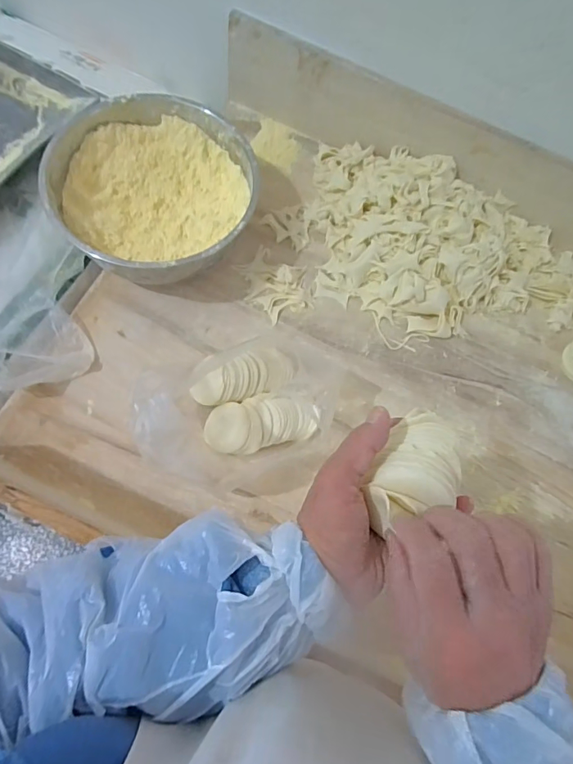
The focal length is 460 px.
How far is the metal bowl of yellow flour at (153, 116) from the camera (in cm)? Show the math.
Edge pixels: (38, 189), (259, 189)
Physical size ~ 28.8 cm
Size in pixels = 259 - 38 = 221 px
Distance = focal length * physical size / size in pixels = 460 * 28.8 / 221 = 59.9 cm
